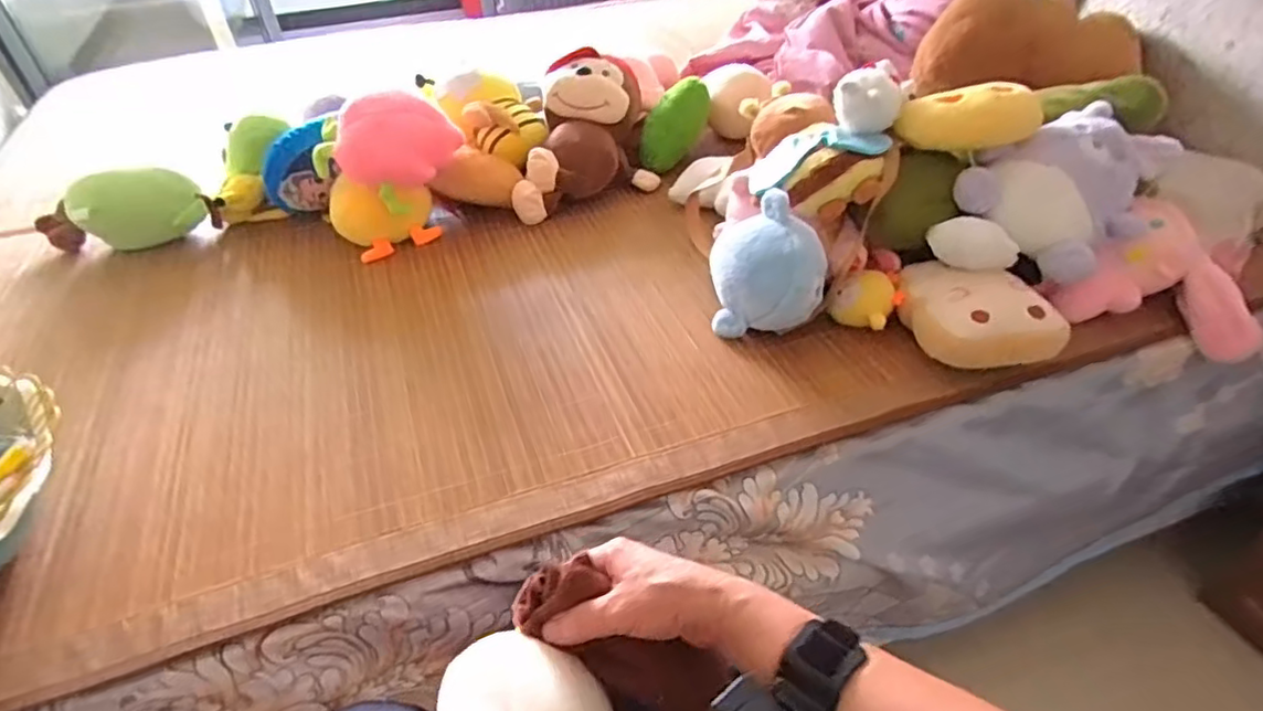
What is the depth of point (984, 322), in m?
0.76
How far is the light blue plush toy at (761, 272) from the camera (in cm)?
83.4
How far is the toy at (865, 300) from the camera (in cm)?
85.6
